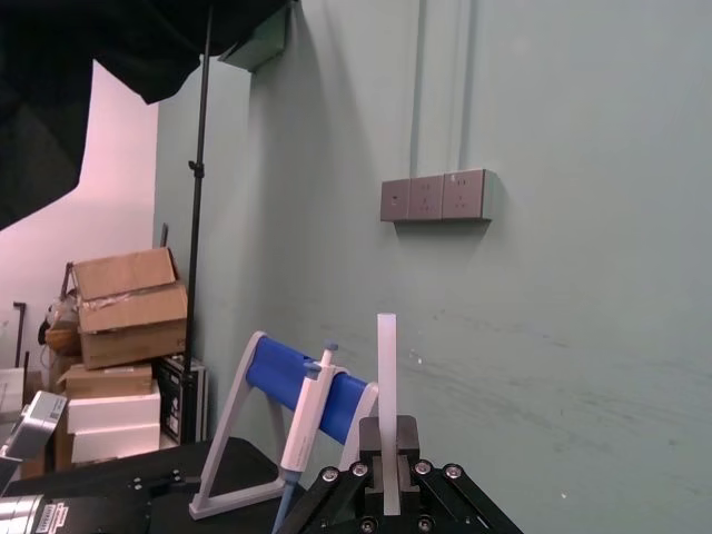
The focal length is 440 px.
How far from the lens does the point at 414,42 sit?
0.93 m

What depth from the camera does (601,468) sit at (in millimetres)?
626

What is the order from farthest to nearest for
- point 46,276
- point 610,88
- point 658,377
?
1. point 46,276
2. point 610,88
3. point 658,377

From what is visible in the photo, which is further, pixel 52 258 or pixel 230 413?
pixel 52 258

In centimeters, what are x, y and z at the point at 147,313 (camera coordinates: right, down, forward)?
(-83.2, 15.3, 170.4)

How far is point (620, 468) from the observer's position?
60.7 cm

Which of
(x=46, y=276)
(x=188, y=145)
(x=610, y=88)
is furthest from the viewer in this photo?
(x=46, y=276)

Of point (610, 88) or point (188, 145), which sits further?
point (188, 145)

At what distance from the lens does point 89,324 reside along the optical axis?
160.4 centimetres

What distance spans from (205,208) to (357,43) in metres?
1.02

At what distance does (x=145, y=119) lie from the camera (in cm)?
239.8

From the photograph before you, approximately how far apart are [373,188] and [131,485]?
751 millimetres

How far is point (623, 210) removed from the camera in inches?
24.23

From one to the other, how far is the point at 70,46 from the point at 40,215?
1383 millimetres

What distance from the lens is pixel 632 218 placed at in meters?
0.61

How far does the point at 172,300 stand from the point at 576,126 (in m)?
1.58

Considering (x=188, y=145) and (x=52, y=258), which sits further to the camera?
(x=52, y=258)

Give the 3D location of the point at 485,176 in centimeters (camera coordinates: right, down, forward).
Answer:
(21.6, -16.9, 75.6)

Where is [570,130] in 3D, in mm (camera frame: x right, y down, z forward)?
(326, -223, 677)

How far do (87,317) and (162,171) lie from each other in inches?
40.71

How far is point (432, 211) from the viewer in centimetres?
83.4

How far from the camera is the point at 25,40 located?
1.07 metres

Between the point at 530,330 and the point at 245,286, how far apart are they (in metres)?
1.05
